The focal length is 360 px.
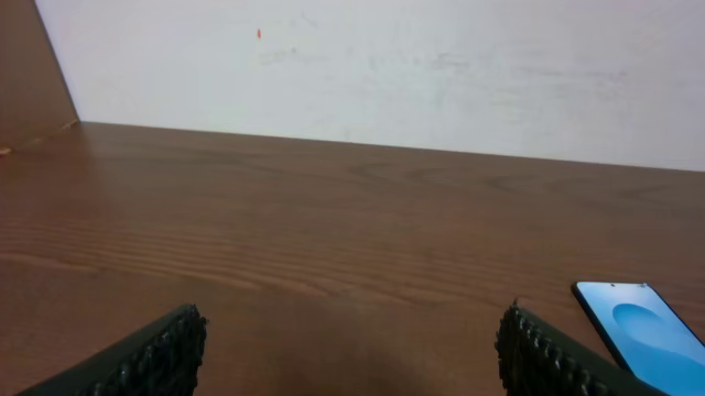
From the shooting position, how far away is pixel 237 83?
1.914ft

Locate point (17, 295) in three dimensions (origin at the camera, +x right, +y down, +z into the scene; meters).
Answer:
(-0.291, 0.084, 0.305)

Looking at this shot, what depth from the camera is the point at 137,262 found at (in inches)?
13.64

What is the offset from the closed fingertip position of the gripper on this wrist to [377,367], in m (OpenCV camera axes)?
(0.017, 0.092, 0.169)

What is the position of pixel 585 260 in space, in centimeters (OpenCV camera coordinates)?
(24.8, 6.7, 38.3)

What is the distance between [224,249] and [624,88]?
2.006ft

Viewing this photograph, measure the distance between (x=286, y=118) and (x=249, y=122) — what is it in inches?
2.65

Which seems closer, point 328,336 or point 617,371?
point 617,371

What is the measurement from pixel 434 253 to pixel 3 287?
399 mm

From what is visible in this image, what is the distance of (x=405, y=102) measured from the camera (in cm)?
57.7

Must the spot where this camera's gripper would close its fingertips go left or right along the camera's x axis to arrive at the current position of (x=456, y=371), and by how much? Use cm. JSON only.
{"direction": "right", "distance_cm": 7.7}

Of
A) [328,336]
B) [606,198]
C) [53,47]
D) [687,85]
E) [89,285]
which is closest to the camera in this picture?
[328,336]

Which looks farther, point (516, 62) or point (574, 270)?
point (516, 62)

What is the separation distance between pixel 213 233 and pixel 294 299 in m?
0.14

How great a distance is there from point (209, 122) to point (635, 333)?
636 millimetres

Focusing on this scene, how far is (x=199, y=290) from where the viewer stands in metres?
0.32

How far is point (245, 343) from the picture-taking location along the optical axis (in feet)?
0.91

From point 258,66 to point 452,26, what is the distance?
30.1cm

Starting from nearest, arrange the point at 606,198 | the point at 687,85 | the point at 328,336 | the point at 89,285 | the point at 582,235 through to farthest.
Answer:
the point at 328,336, the point at 89,285, the point at 582,235, the point at 606,198, the point at 687,85

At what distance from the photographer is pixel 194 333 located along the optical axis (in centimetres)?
9.1

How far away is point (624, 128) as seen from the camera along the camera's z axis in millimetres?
570

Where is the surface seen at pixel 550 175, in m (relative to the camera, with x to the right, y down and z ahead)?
(0.304, -0.036, 0.554)

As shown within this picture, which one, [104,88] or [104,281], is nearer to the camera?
[104,281]

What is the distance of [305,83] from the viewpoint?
1.883 feet

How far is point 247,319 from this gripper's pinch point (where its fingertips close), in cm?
22.9

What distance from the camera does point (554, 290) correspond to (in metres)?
0.34

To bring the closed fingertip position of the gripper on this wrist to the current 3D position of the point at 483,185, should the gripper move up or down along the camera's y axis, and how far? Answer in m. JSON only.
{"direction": "up", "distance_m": 0.053}
